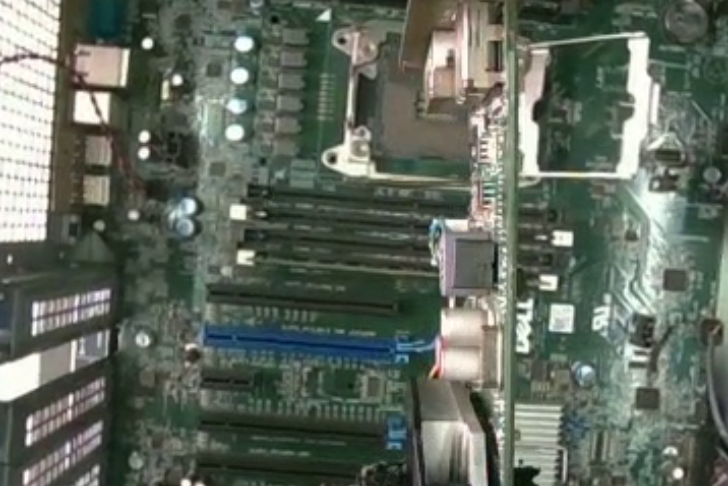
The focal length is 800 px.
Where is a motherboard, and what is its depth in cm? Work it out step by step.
Pixel: (279, 192)
Edges: (86, 229), (718, 248)
Span in the image = sqrt((718 - 86)^2 + (248 - 229)^2) = 632 px
True span ≈ 29.7 cm
Depth = focal length * true span / span in the image = 800 * 29.7 / 632 = 37.6 cm
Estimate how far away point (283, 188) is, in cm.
37.3
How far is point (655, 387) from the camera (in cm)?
38.5
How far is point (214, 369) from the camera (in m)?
0.379
